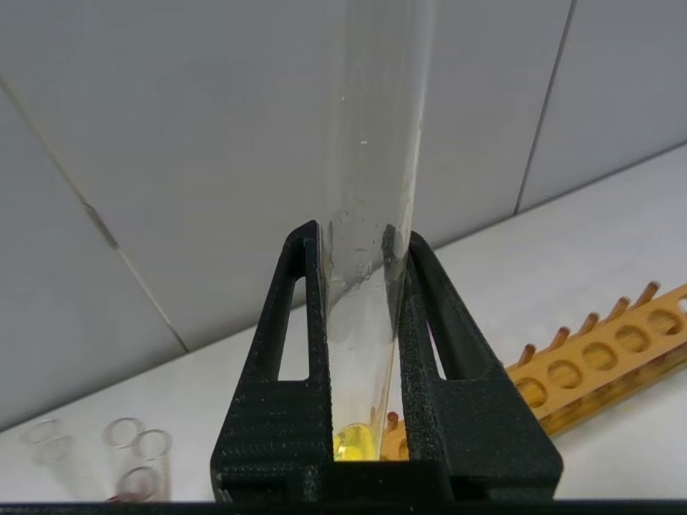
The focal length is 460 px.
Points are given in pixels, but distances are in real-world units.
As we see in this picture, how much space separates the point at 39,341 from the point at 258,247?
202mm

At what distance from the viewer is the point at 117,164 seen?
29.7 centimetres

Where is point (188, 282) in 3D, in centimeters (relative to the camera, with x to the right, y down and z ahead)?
(-13.7, 2.2, 40.1)

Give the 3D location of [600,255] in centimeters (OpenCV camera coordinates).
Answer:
(26.7, -0.2, 49.7)

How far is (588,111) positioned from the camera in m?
0.455

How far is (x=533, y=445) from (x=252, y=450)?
0.042 m

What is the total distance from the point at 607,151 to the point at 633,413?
0.926ft

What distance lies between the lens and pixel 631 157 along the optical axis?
552 mm

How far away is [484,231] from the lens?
529 mm

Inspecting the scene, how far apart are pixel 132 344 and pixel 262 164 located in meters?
0.222

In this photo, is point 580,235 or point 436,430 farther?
point 580,235

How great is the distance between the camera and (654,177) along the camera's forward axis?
0.565 m

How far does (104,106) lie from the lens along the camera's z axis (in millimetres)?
268

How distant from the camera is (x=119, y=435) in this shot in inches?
16.19

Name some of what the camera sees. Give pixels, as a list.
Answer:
- glass tube (371, 142)

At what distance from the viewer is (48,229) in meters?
0.309

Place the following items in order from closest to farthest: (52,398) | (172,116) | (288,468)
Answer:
(288,468) → (172,116) → (52,398)

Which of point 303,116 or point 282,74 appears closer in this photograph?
point 282,74
